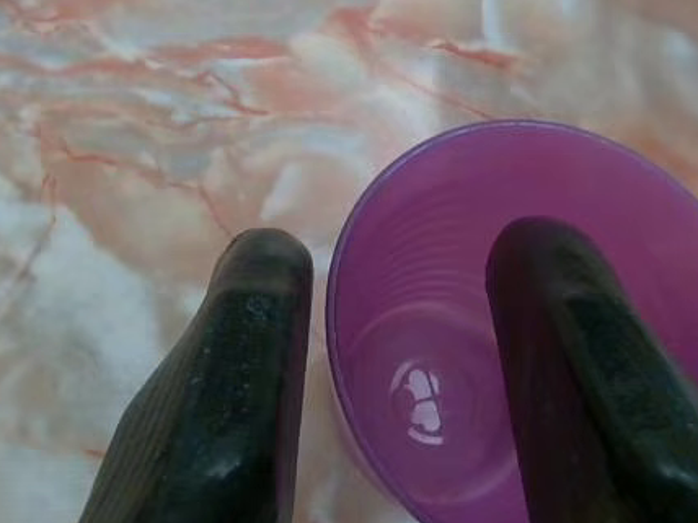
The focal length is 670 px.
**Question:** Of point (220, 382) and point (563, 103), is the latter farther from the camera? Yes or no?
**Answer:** yes

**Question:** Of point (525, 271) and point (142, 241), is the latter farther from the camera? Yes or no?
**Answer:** yes

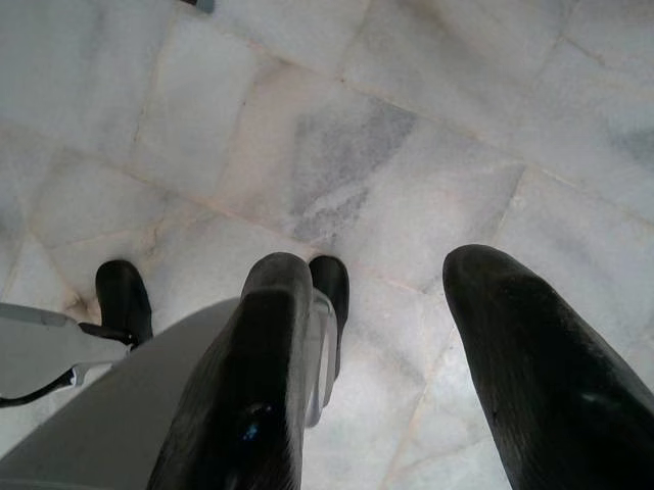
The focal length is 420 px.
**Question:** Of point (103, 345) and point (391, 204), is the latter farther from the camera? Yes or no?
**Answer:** yes

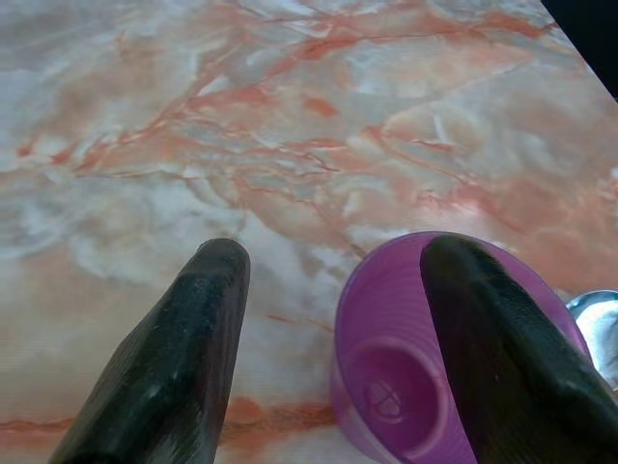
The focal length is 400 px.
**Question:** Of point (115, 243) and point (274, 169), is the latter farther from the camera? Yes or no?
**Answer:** yes

